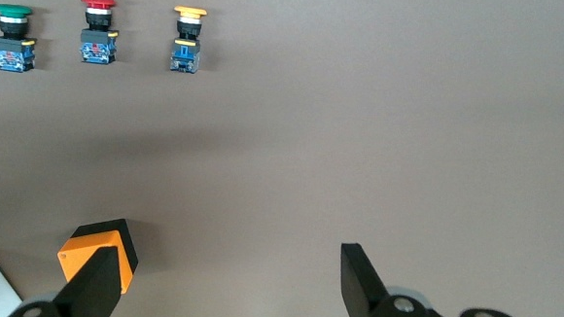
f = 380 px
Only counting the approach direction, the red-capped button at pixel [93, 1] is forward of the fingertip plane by 0.294 m.
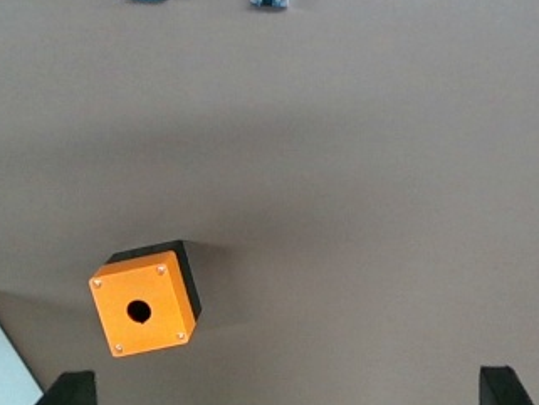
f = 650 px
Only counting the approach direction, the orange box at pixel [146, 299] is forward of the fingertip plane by 0.399 m.
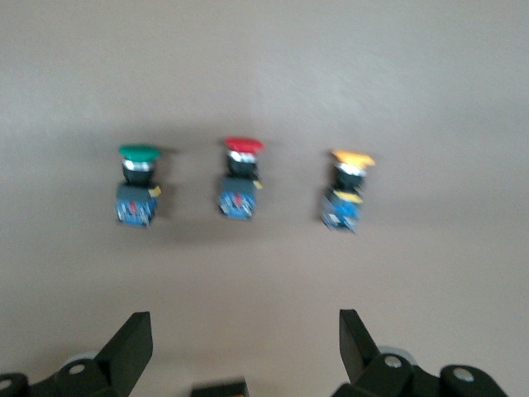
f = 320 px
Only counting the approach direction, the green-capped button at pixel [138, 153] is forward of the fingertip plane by 0.154 m.
